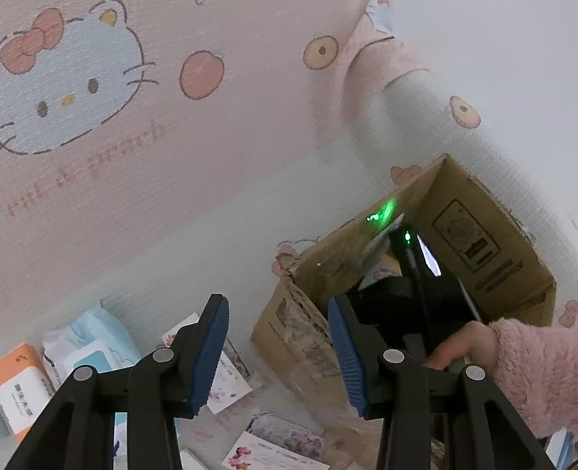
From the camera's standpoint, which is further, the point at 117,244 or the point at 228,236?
the point at 228,236

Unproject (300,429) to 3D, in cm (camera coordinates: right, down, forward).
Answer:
(1.5, 22.4, 27.1)

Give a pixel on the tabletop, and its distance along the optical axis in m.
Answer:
(242,209), 0.408 m

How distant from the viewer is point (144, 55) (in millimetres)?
225

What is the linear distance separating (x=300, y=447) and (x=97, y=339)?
0.251 m

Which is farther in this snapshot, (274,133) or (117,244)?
(274,133)

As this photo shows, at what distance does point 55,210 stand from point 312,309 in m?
0.292

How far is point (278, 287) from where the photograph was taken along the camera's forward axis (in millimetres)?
175

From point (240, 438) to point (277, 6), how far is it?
1.717ft

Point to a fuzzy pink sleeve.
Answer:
(573, 384)

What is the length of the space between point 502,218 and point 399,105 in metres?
0.220

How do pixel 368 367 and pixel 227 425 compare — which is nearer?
pixel 368 367

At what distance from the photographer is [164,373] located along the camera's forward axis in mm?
72

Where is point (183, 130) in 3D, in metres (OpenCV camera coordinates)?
(-0.131, -0.131, 0.321)

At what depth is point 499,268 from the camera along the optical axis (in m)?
0.307

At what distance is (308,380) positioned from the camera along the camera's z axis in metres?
0.216

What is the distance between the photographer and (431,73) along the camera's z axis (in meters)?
0.351

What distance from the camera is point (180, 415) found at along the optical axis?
0.217ft

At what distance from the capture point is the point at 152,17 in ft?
0.656
